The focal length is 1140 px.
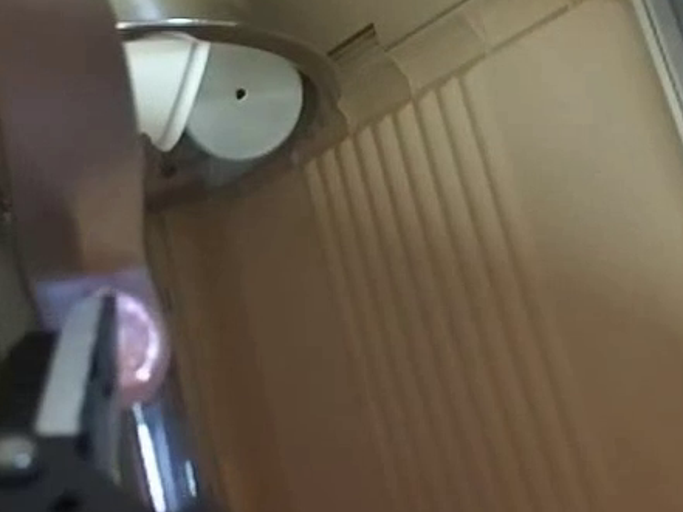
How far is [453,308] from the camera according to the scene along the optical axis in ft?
1.461

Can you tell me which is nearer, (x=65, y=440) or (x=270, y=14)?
(x=65, y=440)

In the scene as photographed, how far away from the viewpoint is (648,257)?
387mm

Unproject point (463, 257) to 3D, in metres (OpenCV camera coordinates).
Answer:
(0.045, 0.000, 0.440)

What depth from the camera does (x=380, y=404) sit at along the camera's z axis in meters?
0.473

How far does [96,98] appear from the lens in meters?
0.171

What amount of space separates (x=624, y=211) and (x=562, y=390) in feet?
0.226

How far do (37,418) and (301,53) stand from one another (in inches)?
10.74

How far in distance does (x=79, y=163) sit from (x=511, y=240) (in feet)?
0.907

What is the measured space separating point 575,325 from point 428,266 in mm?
67

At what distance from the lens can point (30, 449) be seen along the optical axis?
11.2 cm

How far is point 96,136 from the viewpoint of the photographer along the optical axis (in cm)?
16.9

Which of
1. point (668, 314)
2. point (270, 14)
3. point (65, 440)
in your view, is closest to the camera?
point (65, 440)

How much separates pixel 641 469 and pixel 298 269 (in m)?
0.170

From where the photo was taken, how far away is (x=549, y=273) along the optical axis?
414 mm

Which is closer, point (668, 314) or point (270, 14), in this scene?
point (668, 314)

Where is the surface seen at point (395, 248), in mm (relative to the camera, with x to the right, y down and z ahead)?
(21, -3, 462)

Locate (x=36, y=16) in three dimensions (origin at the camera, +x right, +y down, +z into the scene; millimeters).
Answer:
(-48, -38, 173)

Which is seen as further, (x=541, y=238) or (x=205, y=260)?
(x=205, y=260)

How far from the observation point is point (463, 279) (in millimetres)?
441

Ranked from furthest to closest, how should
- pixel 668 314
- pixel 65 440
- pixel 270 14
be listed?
1. pixel 270 14
2. pixel 668 314
3. pixel 65 440

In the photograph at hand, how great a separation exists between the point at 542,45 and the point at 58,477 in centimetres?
32.7

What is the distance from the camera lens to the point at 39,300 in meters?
0.162
